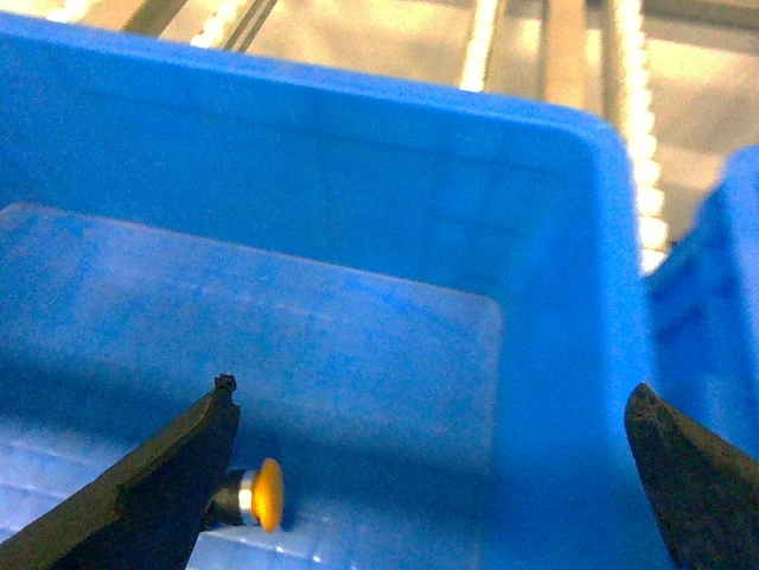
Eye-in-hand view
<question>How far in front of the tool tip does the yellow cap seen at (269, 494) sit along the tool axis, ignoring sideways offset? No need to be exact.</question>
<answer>approximately 8 cm</answer>
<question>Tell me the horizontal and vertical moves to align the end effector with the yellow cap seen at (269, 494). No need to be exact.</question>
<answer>7 cm to the left; 13 cm down</answer>
